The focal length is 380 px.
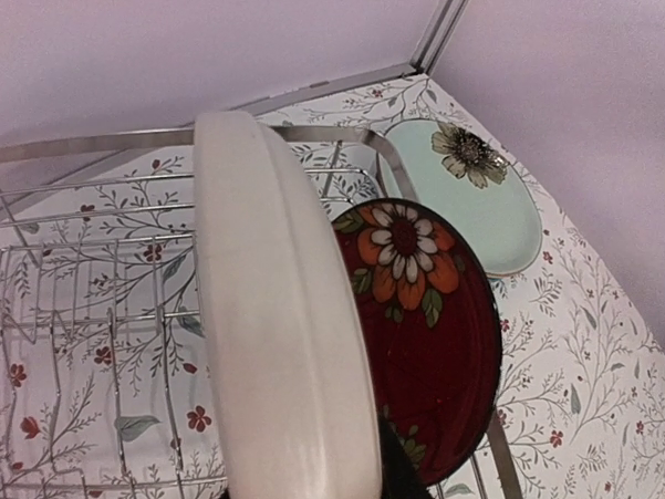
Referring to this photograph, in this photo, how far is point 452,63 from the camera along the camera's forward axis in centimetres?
54.1

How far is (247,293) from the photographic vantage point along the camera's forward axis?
0.051 metres

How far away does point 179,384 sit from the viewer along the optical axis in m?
0.235

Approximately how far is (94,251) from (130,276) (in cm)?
4.0

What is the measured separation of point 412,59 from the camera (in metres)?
0.558

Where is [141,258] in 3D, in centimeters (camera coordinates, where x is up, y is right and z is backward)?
(-0.8, -15.0, -27.1)

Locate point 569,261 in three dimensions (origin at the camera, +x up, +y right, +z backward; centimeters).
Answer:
(-1.7, 29.4, -40.6)

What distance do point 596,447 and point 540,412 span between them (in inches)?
3.80

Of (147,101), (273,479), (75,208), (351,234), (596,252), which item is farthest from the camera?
(596,252)

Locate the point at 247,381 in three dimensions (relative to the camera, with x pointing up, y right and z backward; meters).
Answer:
(-0.017, -0.011, -0.047)

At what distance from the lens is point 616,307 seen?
1.300 ft

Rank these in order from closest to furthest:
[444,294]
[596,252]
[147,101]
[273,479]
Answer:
[273,479] → [444,294] → [147,101] → [596,252]

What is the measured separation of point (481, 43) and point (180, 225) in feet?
1.623

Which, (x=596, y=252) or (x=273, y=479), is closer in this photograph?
(x=273, y=479)

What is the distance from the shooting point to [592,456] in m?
0.283

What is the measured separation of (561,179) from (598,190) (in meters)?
0.060

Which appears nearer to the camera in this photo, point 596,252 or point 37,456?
point 37,456

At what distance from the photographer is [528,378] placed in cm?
31.0

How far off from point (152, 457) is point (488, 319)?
22.1 centimetres

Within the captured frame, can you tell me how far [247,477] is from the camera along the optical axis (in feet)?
0.141

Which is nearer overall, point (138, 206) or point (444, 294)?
point (444, 294)

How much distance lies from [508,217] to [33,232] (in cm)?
46.2

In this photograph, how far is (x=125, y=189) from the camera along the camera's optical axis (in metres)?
0.296
